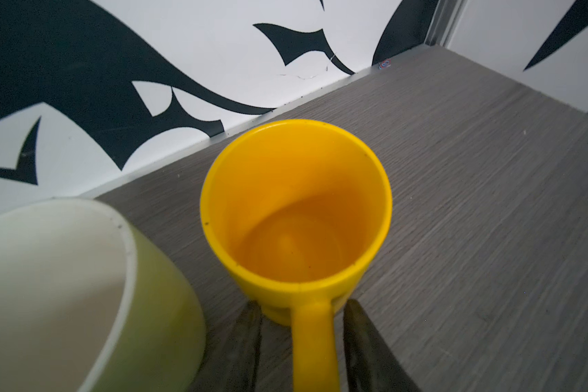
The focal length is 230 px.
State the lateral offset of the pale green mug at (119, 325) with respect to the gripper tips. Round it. Maybe 5 centimetres left.
